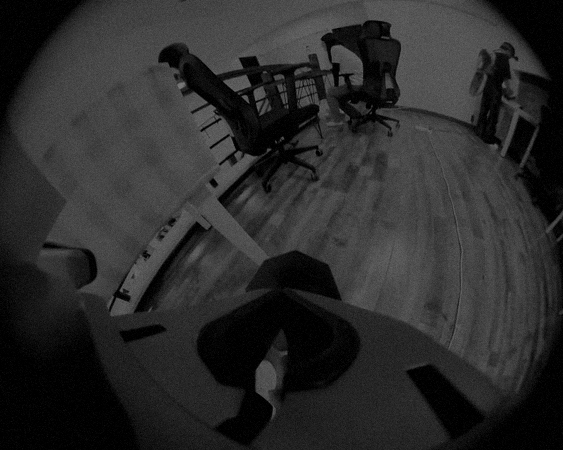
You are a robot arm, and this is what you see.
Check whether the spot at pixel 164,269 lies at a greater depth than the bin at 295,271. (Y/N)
Y.
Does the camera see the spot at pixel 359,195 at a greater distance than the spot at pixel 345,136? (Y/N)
N.
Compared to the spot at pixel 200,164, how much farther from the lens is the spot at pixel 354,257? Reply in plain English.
The spot at pixel 354,257 sits 31.4 centimetres further back.
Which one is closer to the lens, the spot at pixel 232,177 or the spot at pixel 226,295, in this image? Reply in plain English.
The spot at pixel 226,295 sits closer.
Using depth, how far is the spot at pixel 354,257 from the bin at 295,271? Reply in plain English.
About 31.4 centimetres apart.
